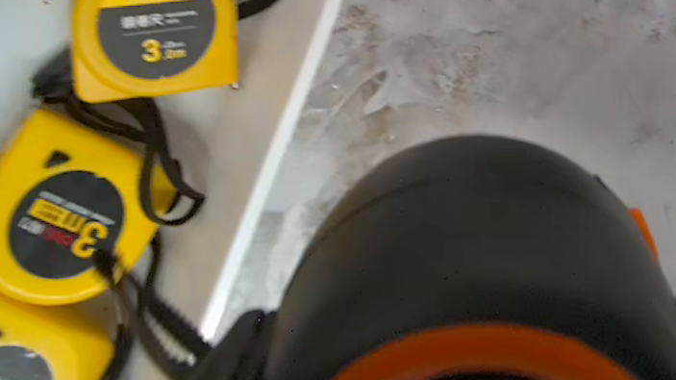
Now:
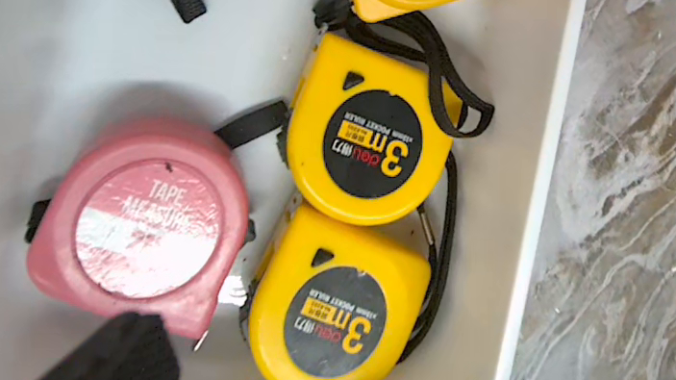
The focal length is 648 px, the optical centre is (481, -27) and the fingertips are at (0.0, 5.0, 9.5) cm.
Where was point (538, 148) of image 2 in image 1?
[230, 243]
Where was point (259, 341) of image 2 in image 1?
out of view
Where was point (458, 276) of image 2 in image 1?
[139, 359]
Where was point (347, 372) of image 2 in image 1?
out of view
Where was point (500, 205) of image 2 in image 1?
[193, 292]
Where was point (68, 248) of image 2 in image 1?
out of view
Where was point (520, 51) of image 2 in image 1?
[240, 146]
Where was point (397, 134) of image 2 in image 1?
[96, 216]
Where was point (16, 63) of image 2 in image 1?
out of view
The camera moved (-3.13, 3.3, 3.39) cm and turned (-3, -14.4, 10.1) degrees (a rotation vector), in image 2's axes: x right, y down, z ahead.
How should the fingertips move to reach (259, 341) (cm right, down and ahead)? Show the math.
Match in image 1: out of view, so can't triangulate
Estimated depth ≈ 21.5 cm
Right of the camera ≈ -7.4 cm
Down from the camera ≈ 11.4 cm
From the fingertips = (right, down, depth) - fingertips = (-7.4, 11.4, 21.5) - (0.0, 5.0, 9.5) = (-7.4, 6.4, 12.0) cm
Between the fingers? no
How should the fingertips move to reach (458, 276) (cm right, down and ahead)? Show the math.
Match in image 1: (139, 359)
Lens distortion: small, but non-square pixels can throw off triangulation
Estimated depth ≈ 23.8 cm
Right of the camera ≈ -0.9 cm
Down from the camera ≈ 10.4 cm
From the fingertips = (right, down, depth) - fingertips = (-0.9, 10.4, 23.8) - (0.0, 5.0, 9.5) = (-0.9, 5.4, 14.3) cm
Between the fingers? no
